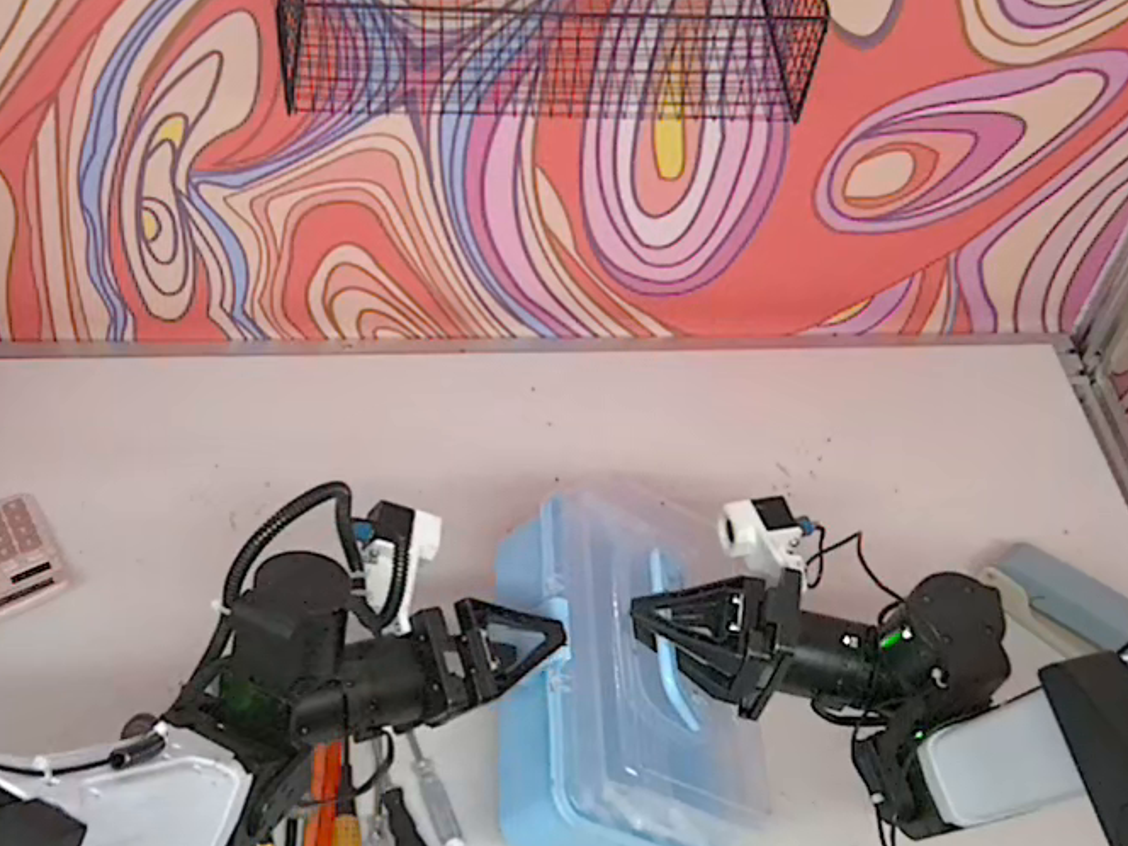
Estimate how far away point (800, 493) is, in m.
1.129
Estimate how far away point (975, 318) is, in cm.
127.6
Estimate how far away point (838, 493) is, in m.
1.133
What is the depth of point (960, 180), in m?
1.147
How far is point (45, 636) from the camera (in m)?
1.003
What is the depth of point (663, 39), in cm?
104.7
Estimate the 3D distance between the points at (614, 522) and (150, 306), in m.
0.561
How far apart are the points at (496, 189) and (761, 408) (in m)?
0.329
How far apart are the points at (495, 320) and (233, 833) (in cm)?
71.2
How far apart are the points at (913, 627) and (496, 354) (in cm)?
61.7
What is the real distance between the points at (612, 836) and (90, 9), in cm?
75.7
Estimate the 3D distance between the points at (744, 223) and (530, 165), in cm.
21.6
